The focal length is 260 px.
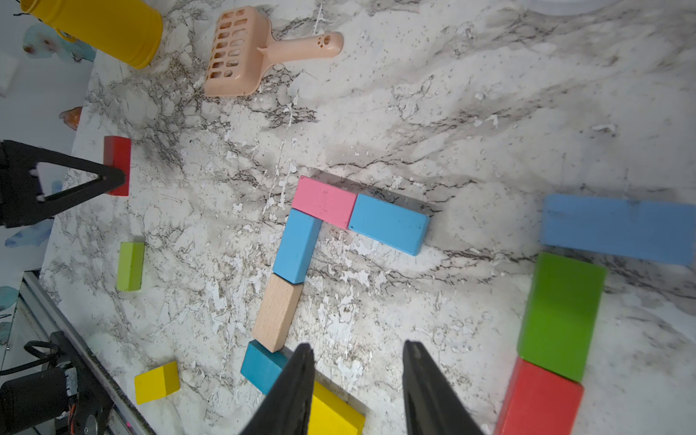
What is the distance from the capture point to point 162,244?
0.342 m

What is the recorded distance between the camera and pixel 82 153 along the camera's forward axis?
472mm

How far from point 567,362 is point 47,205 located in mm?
391

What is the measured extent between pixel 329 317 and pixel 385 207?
102 mm

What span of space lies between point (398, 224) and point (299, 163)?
11.8cm

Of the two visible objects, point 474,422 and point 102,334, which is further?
point 102,334

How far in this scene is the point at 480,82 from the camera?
186 millimetres

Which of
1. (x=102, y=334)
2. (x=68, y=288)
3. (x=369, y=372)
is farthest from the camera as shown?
(x=68, y=288)

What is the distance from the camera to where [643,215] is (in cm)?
13.3

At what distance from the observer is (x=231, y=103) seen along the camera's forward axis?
0.306 metres

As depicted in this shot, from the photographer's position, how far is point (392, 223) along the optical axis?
192mm

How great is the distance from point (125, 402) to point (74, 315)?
0.630 ft

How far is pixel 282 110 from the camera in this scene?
269 millimetres

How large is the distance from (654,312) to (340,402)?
0.208m

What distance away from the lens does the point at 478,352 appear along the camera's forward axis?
17.4cm

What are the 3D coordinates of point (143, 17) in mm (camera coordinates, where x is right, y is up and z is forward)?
(-292, 266, 367)

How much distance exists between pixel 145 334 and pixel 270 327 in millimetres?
226

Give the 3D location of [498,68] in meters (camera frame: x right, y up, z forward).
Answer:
(0.108, 0.100, 0.182)

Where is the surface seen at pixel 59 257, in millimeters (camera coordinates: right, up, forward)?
(-518, -66, 474)

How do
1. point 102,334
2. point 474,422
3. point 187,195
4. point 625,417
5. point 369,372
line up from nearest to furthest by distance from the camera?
point 474,422 → point 625,417 → point 369,372 → point 187,195 → point 102,334

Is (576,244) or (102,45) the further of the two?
(102,45)

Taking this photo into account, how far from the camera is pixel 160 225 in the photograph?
34.7cm

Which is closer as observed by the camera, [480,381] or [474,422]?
[474,422]
